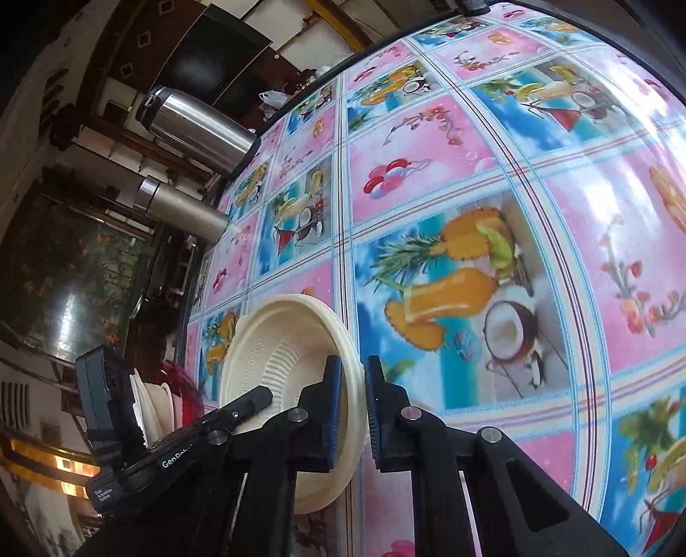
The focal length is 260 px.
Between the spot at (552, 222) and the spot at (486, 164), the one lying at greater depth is the spot at (486, 164).
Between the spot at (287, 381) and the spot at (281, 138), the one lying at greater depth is the spot at (281, 138).
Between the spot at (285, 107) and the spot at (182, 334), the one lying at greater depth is the spot at (285, 107).
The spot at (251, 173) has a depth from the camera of 45 centimetres.
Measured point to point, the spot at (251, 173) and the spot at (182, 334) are 34 centimetres apart.
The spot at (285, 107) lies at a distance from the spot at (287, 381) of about 62 centimetres.
